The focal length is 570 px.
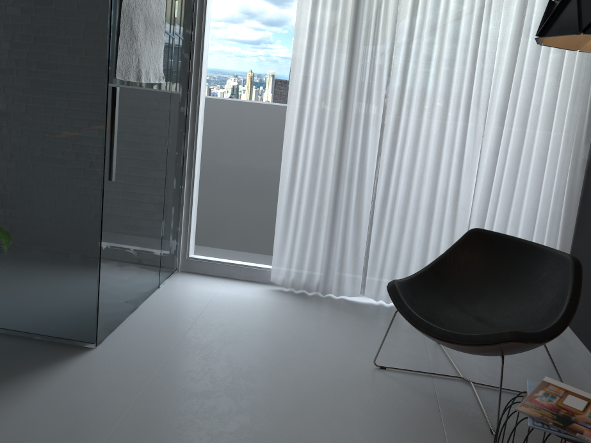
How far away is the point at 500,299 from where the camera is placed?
2939 millimetres

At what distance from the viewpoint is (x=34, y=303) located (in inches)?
111

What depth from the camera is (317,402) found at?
8.41ft

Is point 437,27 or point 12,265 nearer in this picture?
point 12,265

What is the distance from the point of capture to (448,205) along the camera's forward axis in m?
3.59

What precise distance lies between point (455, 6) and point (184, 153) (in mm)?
1939

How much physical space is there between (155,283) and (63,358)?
935 mm

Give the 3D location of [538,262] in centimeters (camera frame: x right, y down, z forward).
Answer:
(123, 20, 290)

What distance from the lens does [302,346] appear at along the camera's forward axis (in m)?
3.07

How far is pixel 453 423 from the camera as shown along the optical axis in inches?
99.0

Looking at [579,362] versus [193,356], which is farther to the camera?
[579,362]

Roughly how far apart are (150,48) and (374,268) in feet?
6.32

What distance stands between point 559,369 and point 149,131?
257cm

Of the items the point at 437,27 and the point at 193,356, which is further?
the point at 437,27

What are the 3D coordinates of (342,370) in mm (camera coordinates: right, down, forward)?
(234, 733, 2861)

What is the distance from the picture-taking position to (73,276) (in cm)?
275

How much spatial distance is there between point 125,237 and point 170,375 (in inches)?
30.1

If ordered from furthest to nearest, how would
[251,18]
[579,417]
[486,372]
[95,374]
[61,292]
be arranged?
[251,18] → [486,372] → [61,292] → [95,374] → [579,417]

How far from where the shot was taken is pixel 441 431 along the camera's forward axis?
245 centimetres

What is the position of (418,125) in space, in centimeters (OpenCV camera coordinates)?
(75, -59, 343)

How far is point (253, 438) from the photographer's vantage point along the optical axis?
227cm

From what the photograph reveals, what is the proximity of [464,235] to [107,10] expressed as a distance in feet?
6.99

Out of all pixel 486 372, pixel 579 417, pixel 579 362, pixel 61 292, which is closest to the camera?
pixel 579 417
